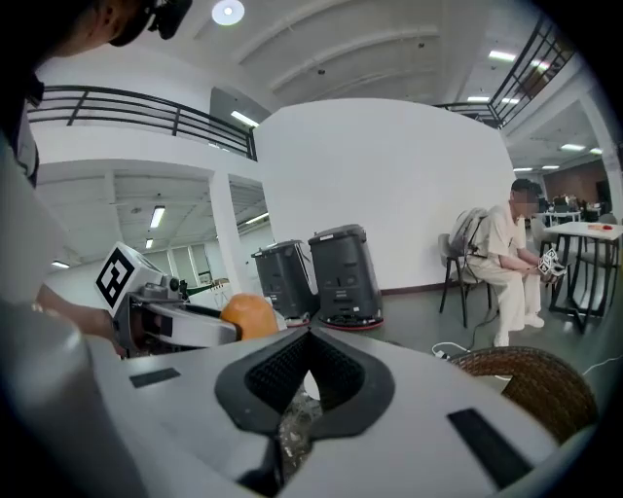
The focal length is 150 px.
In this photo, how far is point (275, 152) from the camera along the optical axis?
221.2 cm

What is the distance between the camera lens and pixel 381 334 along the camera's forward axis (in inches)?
47.39

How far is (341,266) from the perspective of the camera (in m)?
1.36

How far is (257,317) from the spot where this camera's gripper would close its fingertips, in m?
0.06

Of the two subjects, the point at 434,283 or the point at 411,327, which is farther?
the point at 434,283

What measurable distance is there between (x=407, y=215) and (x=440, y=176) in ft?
2.20

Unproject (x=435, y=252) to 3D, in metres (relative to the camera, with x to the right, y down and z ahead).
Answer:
(1.571, -0.021, 1.538)

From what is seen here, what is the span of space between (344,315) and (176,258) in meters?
6.26

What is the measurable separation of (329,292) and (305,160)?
1937mm

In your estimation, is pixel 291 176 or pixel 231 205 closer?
pixel 231 205

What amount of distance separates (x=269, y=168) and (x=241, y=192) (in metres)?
1.04

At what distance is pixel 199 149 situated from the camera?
1441 millimetres

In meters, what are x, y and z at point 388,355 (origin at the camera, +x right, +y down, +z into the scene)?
(0.044, 0.058, 0.068)

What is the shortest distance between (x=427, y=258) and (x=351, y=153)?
5.621 feet

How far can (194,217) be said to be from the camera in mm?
3249

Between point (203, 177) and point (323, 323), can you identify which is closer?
point (323, 323)

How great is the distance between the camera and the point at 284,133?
2.07 meters

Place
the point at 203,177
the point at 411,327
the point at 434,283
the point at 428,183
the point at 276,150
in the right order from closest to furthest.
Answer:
the point at 411,327, the point at 428,183, the point at 434,283, the point at 203,177, the point at 276,150

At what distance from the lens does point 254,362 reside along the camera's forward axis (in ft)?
0.21

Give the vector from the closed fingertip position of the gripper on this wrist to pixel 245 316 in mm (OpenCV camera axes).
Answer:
(-60, 11, 30)

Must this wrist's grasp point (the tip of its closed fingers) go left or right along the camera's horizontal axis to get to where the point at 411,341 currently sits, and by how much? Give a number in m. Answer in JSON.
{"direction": "right", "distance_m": 0.841}

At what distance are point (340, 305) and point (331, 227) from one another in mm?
1121

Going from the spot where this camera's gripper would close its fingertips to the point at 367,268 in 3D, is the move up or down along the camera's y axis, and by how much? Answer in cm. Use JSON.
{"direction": "down", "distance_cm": 8.8}

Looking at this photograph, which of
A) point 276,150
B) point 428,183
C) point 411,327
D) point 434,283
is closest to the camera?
point 411,327

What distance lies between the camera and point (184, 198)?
7.648 feet

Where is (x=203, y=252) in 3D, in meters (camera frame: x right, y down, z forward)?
(-4.516, -0.069, 5.391)

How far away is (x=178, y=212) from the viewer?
105.40 inches
